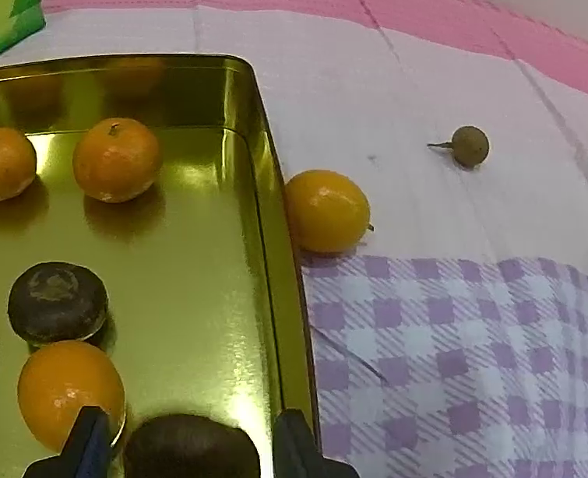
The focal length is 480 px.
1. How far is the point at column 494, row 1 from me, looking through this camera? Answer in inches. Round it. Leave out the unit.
20
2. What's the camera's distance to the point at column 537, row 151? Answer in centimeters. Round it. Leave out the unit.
32
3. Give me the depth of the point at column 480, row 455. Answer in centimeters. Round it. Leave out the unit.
17
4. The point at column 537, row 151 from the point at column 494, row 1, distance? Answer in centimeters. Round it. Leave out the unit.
31
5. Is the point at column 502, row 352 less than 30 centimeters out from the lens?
Yes
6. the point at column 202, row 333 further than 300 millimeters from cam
No
